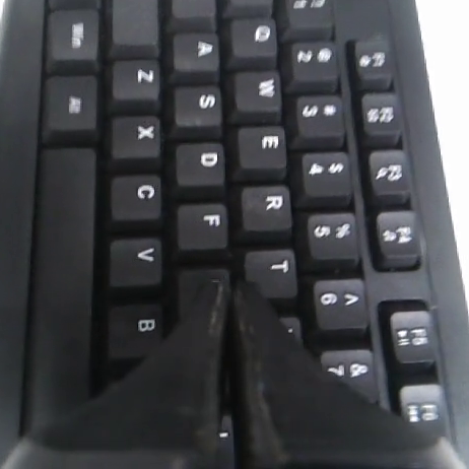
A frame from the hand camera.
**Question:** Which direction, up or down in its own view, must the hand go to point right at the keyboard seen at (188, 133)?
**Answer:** Up.

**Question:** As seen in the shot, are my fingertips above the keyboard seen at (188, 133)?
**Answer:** No.

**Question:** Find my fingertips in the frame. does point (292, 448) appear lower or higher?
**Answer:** Lower.

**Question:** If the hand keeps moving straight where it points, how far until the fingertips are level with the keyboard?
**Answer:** 5.0 centimetres.

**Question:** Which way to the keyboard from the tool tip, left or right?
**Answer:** Left.

